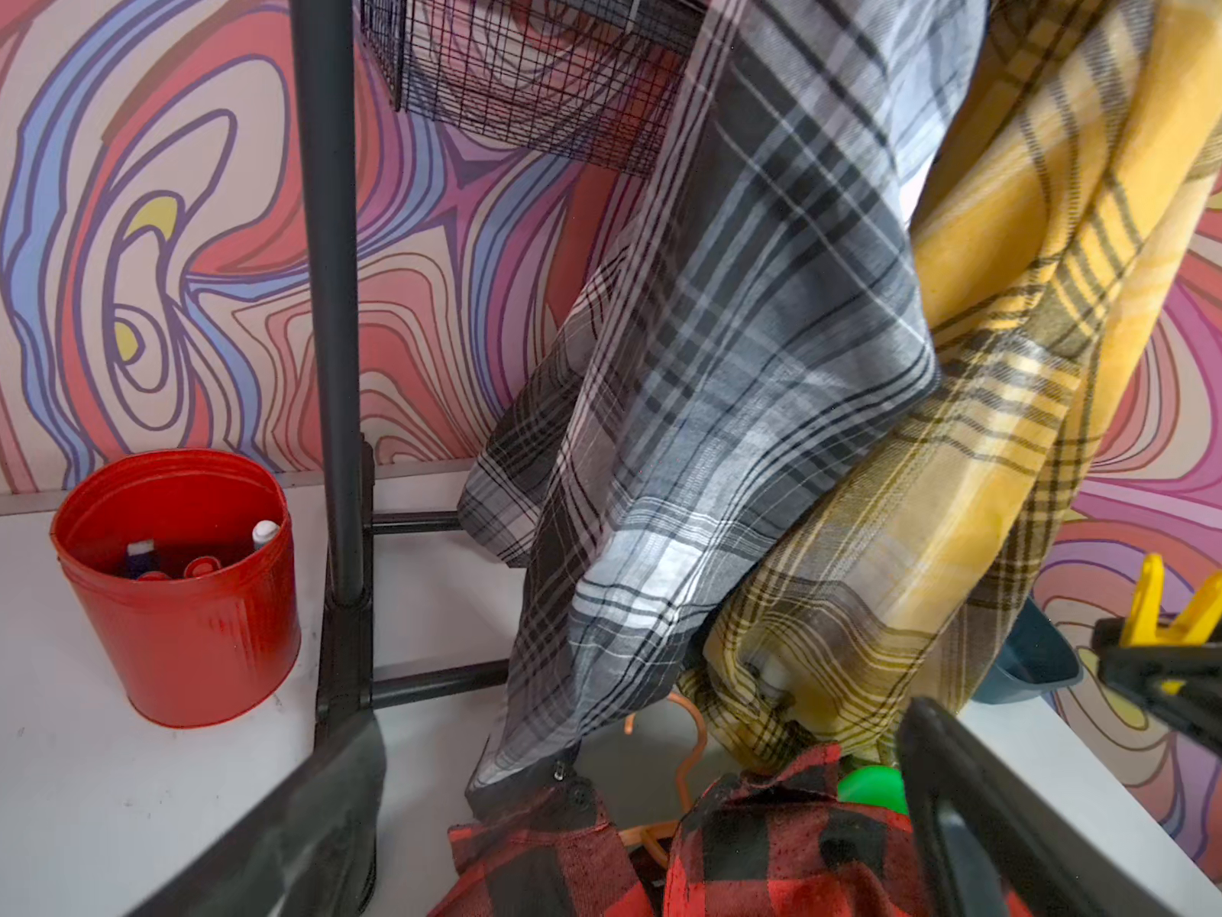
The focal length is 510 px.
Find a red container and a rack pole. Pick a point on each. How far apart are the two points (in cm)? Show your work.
Red container: at (202, 638), depth ≈ 30.6 cm
Rack pole: at (340, 361), depth ≈ 28.2 cm
Difference across the image ≈ 17.9 cm
Depth difference = 30.6 - 28.2 = 2.4 cm
Total distance = sqrt(difference across the image^2 + depth difference^2) = sqrt(17.9^2 + 2.4^2) = 18.1 cm
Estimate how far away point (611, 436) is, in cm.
21.5
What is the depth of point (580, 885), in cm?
26.8
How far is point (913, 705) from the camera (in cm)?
9.2
